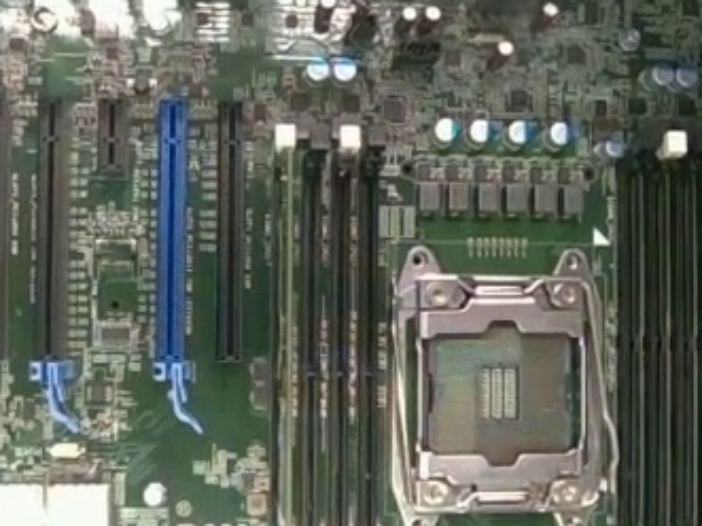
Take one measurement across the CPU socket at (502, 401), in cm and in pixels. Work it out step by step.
True size ≈ 8.3 cm
Endpoints: (502, 276), (502, 512)
Apparent size = 512 - 276 = 236 px
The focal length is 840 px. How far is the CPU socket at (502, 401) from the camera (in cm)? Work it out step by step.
Depth = focal length * true size / apparent size = 840 * 8.3 / 236 = 29.5 cm
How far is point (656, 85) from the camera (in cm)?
30.3
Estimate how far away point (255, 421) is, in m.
0.29
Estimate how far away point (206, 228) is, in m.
0.29
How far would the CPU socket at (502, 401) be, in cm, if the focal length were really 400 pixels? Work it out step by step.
Depth = focal length * true size / apparent size = 400 * 8.3 / 236 = 14.1 cm
